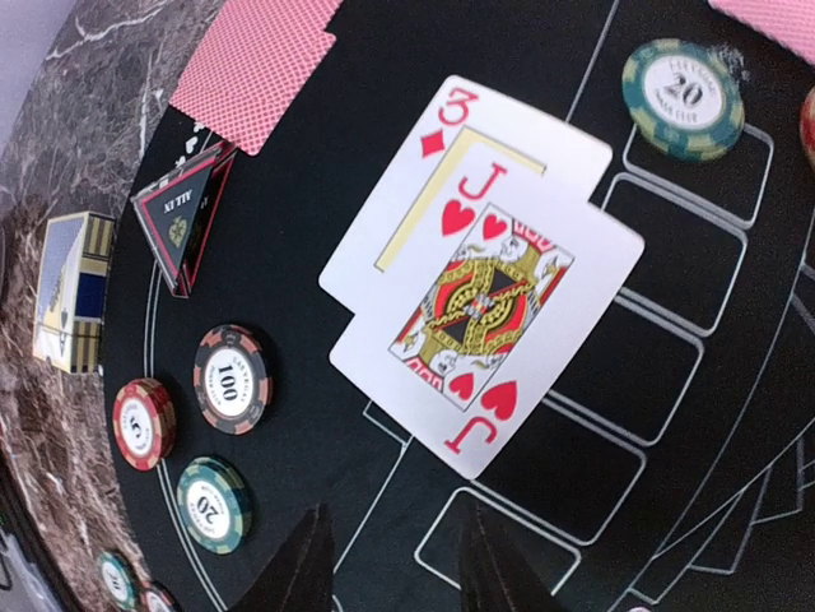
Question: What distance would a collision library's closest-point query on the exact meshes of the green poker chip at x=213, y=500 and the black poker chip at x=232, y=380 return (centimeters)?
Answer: 1.5cm

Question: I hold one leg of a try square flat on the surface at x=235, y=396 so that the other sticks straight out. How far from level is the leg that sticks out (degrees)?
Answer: 88°

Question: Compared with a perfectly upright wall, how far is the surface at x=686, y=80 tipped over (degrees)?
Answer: 90°

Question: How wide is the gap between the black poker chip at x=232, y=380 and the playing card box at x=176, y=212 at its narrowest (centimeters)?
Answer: 2.7cm

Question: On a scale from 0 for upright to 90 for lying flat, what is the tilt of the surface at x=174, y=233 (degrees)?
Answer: 89°

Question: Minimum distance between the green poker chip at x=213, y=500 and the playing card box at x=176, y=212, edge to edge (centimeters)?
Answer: 6.9cm

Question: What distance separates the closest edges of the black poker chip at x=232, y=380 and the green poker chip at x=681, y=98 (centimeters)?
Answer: 14.3cm

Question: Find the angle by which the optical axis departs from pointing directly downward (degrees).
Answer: 22°

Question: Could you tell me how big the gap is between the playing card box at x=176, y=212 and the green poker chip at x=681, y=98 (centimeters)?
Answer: 15.4cm

